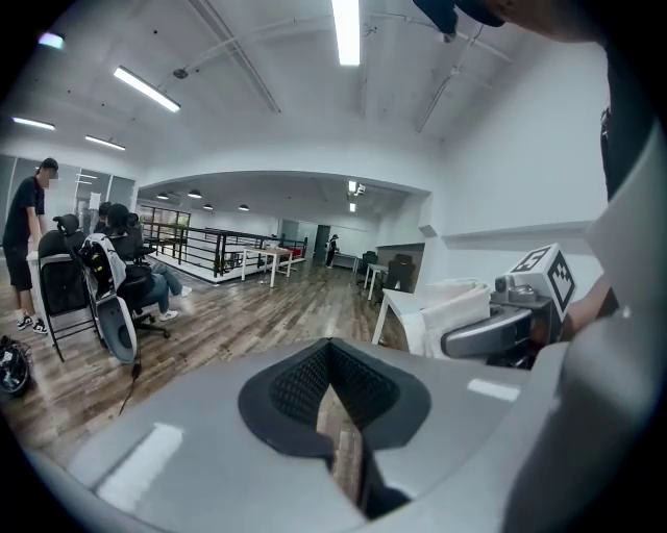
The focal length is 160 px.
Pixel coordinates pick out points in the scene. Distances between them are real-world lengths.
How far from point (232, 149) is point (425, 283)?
4.156m

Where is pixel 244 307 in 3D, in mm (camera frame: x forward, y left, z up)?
(2071, 1201, -640)

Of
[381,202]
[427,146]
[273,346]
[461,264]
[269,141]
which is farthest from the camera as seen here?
[381,202]

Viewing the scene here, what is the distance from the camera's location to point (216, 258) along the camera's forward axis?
106.03 inches

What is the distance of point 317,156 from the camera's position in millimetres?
2189

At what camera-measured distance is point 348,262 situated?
6123mm

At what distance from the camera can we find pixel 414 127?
6.249ft

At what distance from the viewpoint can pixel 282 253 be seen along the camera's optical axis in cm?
345.8

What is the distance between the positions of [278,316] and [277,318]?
0.123 ft

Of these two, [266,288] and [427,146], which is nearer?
[427,146]

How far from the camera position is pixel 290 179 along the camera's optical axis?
16.768 feet

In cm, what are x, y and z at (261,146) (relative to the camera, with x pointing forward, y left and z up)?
(231.0, 119.3, 209.9)

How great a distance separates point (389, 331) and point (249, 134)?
4.198m

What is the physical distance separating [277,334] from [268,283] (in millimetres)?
1925

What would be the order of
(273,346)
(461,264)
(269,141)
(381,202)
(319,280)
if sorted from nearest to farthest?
(273,346) < (461,264) < (269,141) < (319,280) < (381,202)

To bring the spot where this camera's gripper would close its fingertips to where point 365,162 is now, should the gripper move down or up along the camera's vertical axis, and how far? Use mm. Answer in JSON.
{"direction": "up", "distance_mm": 1562}

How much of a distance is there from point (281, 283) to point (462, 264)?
3.374 metres

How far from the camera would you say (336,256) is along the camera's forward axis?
20.118 feet

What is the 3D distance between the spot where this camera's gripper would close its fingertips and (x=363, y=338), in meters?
2.003

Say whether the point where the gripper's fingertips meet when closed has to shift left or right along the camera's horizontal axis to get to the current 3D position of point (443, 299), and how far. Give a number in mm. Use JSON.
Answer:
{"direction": "right", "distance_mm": 113}

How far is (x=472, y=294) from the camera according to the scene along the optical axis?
0.412 ft

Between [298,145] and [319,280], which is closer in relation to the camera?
[298,145]

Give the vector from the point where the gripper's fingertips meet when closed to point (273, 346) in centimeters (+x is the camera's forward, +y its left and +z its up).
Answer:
(131.8, 55.2, -77.9)

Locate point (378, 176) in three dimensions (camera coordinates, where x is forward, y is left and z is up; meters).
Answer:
(2.081, -0.746, 1.279)

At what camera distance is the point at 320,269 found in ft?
20.480

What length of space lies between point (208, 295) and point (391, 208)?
5.997 m

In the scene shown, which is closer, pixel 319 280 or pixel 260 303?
pixel 260 303
